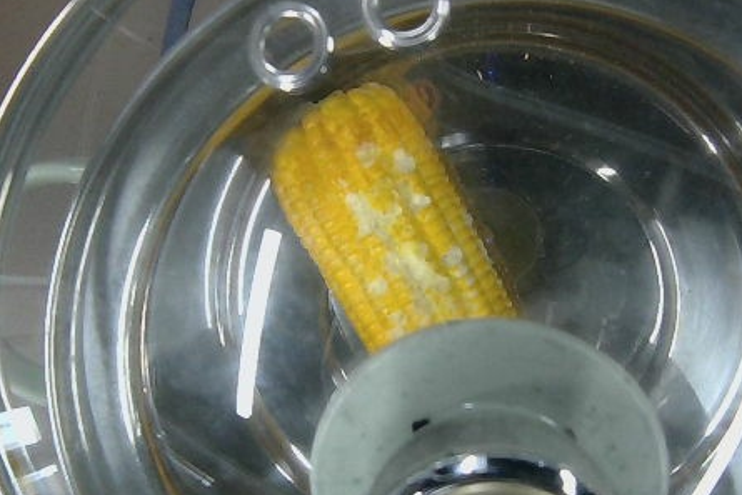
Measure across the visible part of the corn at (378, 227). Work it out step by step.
Real span ~ 4.8 cm
Edge pixels: (315, 260), (456, 187)
Span in pixels = sqrt((456 - 315)**2 + (260 - 187)**2) = 159 px
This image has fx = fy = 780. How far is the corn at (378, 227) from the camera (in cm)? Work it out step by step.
Depth = focal length * real span / span in pixels = 780 * 4.8 / 159 = 23.5 cm
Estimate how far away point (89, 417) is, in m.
0.200
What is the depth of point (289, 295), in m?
0.272
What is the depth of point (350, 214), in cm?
22.4
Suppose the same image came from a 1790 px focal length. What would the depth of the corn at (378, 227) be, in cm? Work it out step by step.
Depth = focal length * real span / span in pixels = 1790 * 4.8 / 159 = 54.0 cm
